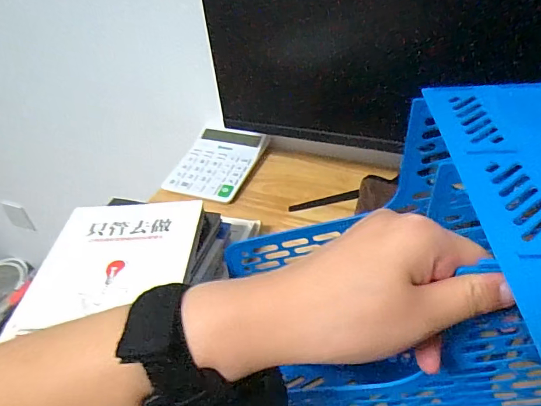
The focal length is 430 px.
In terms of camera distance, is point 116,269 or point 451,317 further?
point 116,269

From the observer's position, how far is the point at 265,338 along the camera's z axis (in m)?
0.176

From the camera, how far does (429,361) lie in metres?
0.215

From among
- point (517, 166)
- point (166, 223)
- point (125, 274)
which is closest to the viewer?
point (517, 166)

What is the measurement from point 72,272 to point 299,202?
314 mm

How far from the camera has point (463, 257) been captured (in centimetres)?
19.2

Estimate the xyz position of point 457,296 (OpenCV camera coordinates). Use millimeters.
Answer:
(81, 40, 186)

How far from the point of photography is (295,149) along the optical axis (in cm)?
71.6

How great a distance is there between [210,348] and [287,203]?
445mm

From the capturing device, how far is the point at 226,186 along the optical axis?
2.054ft

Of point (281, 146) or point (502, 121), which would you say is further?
point (281, 146)

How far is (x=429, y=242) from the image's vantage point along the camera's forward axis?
0.607 ft

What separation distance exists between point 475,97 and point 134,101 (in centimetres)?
175.4

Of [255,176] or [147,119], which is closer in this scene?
[255,176]

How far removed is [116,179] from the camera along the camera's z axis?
1.882 m

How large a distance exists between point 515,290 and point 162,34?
6.205 ft

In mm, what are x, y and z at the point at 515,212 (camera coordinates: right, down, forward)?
(118, 5, 208)

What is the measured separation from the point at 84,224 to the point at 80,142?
1.502m

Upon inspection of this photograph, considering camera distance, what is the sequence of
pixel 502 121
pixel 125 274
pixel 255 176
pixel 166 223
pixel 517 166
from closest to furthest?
1. pixel 517 166
2. pixel 502 121
3. pixel 125 274
4. pixel 166 223
5. pixel 255 176

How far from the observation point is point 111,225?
0.454 m

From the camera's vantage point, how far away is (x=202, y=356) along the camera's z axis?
17.6 centimetres

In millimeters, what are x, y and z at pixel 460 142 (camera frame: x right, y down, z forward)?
(112, -36, 255)
